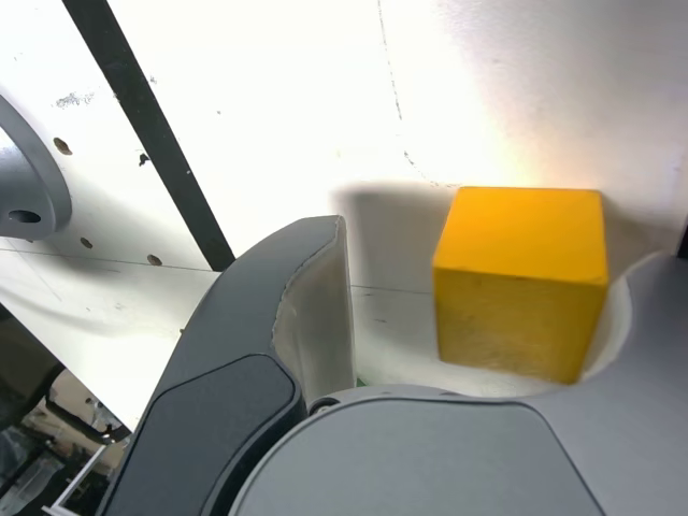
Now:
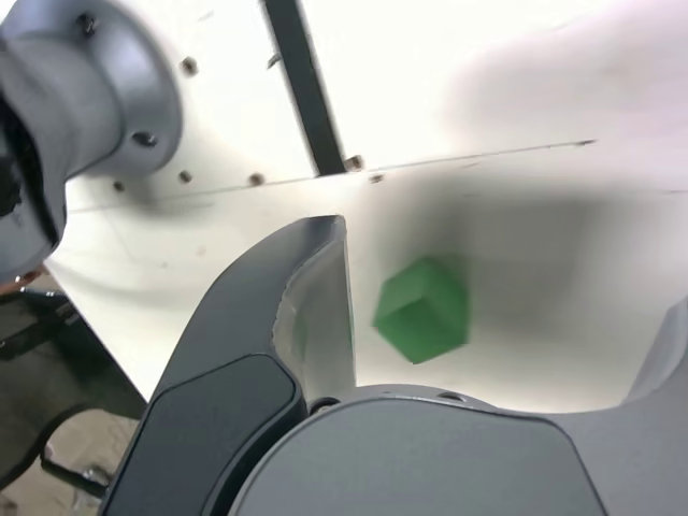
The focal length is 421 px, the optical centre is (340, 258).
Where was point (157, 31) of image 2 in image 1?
[19, 106]
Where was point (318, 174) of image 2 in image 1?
[210, 269]
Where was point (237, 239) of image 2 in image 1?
[148, 303]
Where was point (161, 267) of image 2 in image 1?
[86, 309]
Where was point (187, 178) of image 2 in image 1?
[88, 245]
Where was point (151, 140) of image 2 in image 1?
[33, 215]
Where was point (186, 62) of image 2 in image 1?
[58, 141]
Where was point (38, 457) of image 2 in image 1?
[43, 398]
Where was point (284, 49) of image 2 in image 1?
[149, 152]
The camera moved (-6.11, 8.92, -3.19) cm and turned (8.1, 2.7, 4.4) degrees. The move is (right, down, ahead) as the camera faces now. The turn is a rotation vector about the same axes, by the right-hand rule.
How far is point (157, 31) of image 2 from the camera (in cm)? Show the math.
Same point in image 1: (19, 106)
Lens distortion: small
Corrected for the turn = (19, 106) rotated by (-8.1, -2.7, -4.4) degrees = (-10, 191)
Parallax in x = -10 - 157 = -167 px
Pixels from centre = -10 - 340 = -350 px
Depth = (focal length * move right - pixels from centre * move ahead) / parallax = (421 * (-6.11) - (-350) * (-3.19)) / (-167) = (-2572.31 - 1116.5) / (-167) = -3688.81 / (-167) = 22.1 cm
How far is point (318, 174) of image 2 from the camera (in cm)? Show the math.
Same point in image 1: (210, 269)
Lens distortion: small
Corrected for the turn = (210, 269) rotated by (-8.1, -2.7, -4.4) degrees = (189, 341)
Parallax in y = 341 - 174 = 167 px
Pixels from centre = 341 - 258 = 83 px
Depth = (focal length * move down - pixels from centre * move ahead) / parallax = (421 * 8.92 - 83 * (-3.19)) / 167 = (3755.32 - (-264.77)) / 167 = 4020.09 / 167 = 24.1 cm
